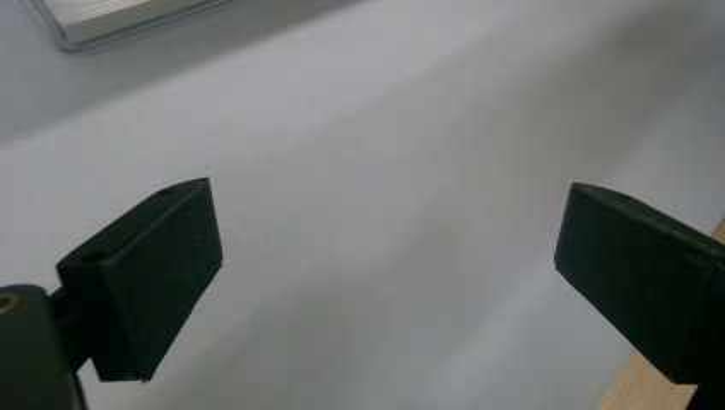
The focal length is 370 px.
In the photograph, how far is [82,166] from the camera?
153mm

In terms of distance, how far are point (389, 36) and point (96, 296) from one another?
0.688 ft

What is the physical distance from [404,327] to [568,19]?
25.1 centimetres

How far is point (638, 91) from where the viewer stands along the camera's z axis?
8.84 inches

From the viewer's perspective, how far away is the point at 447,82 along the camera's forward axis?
0.21m

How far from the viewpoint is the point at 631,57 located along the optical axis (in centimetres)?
24.4

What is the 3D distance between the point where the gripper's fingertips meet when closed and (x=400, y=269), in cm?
4.1

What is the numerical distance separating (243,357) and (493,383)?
3.33 inches

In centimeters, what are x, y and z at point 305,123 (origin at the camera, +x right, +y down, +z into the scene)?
(-2.8, -3.9, 17.9)

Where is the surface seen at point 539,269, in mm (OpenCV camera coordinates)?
(73, 26, 152)

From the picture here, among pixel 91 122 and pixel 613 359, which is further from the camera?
pixel 91 122

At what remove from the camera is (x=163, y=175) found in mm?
155

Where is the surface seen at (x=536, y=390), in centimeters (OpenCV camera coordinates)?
(6.0, 6.4, 12.7)

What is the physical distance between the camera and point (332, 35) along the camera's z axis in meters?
0.22

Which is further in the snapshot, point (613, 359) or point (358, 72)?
point (358, 72)

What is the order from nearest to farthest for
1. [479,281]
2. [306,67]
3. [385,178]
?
[479,281]
[385,178]
[306,67]

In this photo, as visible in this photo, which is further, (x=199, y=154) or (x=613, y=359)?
(x=199, y=154)

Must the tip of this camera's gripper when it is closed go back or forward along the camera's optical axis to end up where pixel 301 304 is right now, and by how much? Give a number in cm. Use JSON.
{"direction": "forward", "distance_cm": 2.1}

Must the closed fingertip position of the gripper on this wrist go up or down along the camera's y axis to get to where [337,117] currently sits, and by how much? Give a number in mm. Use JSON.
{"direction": "up", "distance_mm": 46}

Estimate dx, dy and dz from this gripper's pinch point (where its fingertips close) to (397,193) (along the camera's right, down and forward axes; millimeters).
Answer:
(5, -7, 52)

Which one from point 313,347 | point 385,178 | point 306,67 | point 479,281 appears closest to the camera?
point 313,347

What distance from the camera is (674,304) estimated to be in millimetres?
66

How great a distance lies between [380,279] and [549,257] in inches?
2.89

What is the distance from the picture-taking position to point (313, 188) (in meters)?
0.16

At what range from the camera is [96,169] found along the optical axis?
0.500ft

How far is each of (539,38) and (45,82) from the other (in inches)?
10.99

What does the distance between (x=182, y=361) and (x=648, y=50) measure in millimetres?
325
